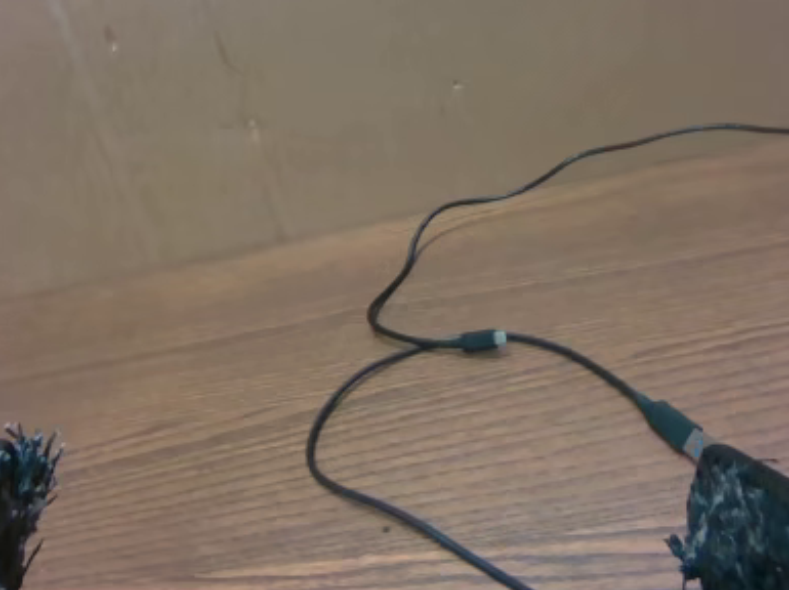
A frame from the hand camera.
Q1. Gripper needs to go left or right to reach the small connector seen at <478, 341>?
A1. Right

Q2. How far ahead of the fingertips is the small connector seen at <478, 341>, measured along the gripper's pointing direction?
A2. Roughly 0.282 metres

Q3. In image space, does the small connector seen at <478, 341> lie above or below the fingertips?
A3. Above

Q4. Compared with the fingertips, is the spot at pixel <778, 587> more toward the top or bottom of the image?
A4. Bottom

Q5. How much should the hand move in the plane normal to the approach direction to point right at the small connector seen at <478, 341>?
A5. Right 0.067 metres; down 0.165 metres

